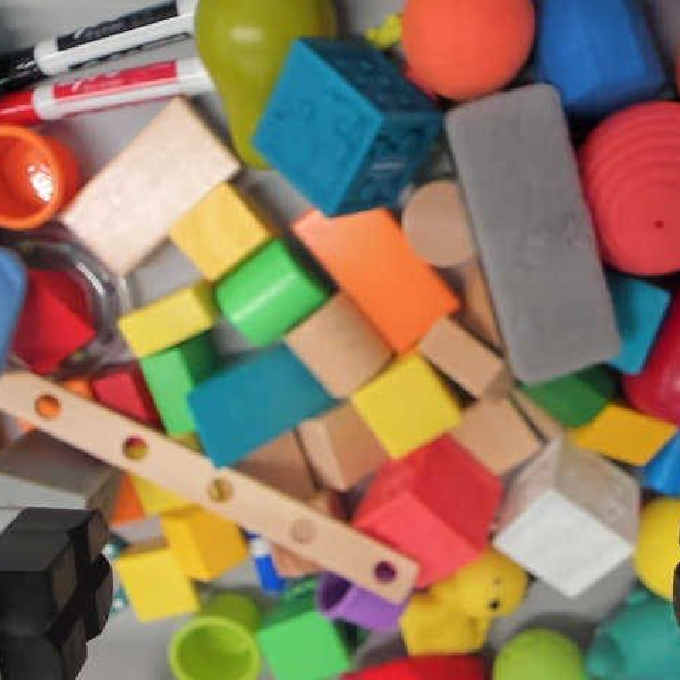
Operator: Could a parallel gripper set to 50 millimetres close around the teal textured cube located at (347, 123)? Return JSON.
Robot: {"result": false}
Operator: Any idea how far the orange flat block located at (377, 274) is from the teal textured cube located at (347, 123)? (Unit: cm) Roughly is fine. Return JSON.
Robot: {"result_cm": 10}
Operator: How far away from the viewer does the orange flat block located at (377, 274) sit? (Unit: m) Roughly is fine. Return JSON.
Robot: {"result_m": 0.38}
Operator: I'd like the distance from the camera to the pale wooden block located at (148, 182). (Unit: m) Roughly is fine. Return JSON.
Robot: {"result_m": 0.37}
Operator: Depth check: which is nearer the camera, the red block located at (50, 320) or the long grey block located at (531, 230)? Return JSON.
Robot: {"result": "long grey block"}
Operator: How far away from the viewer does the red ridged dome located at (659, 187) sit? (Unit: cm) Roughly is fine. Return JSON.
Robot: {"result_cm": 32}
